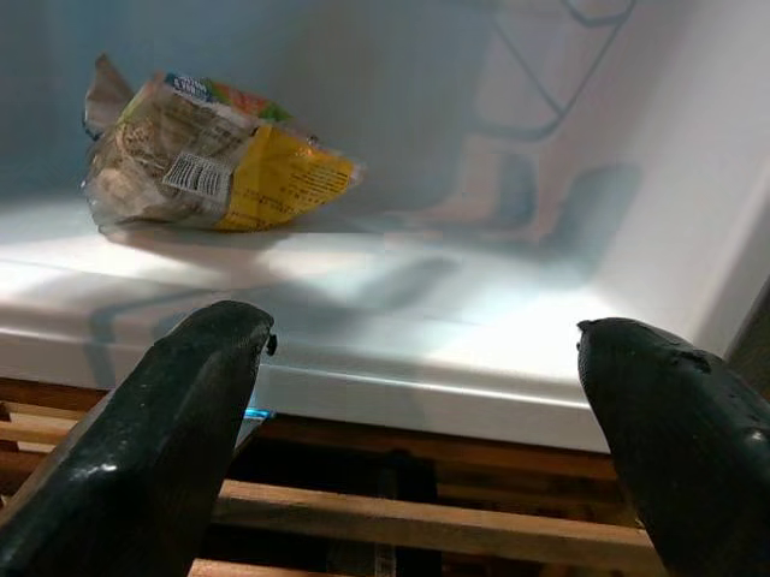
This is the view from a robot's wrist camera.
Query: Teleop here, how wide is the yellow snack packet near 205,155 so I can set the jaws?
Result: 7.1 cm
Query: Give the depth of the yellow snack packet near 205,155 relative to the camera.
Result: 22.5 cm
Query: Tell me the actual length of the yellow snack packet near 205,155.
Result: 10.8 cm
